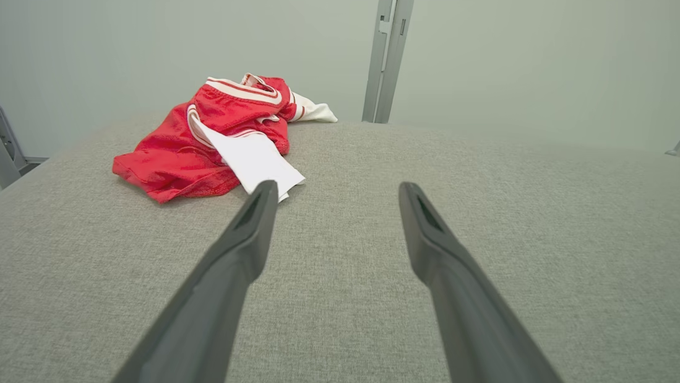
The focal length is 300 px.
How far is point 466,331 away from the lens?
63 mm

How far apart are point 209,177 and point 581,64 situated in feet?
3.149

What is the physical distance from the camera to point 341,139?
1.374ft

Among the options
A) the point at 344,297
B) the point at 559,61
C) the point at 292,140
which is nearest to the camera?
the point at 344,297

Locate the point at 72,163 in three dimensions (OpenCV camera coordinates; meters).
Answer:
(-0.311, -0.032, 0.330)

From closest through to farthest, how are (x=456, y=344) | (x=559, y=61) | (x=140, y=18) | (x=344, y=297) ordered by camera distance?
(x=456, y=344)
(x=344, y=297)
(x=140, y=18)
(x=559, y=61)

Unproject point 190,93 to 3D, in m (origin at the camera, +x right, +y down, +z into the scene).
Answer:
(-0.395, -0.260, 0.766)

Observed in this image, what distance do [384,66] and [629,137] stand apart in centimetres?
80.2

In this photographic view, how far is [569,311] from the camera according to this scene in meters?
0.230

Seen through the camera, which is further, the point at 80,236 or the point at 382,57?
the point at 382,57

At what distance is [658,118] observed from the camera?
2.881 feet

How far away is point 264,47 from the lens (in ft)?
2.335

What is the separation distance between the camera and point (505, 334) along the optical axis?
60 mm

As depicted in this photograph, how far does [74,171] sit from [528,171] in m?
0.542

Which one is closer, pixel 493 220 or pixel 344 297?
pixel 344 297

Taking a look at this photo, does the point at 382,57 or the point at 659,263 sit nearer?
the point at 659,263

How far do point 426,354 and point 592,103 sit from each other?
0.982m

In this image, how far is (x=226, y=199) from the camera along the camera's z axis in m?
0.287

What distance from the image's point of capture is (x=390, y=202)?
307mm

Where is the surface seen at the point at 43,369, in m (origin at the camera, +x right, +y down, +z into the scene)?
(-0.172, 0.104, 0.164)

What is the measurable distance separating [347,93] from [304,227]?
599 mm

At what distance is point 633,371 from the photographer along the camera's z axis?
20.2cm

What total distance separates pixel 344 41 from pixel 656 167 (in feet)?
2.094
